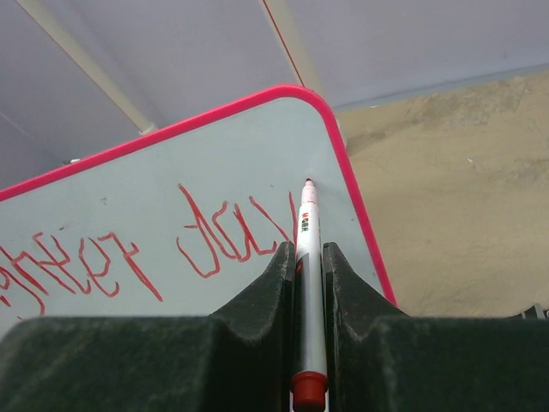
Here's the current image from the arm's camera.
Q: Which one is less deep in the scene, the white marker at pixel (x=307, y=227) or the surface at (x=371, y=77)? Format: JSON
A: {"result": "white marker at pixel (x=307, y=227)"}
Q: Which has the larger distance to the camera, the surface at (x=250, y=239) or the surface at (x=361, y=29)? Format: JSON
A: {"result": "surface at (x=361, y=29)"}
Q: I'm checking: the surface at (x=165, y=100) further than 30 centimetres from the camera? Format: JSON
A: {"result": true}
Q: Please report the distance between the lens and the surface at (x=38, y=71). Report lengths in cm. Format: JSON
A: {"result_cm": 70.8}
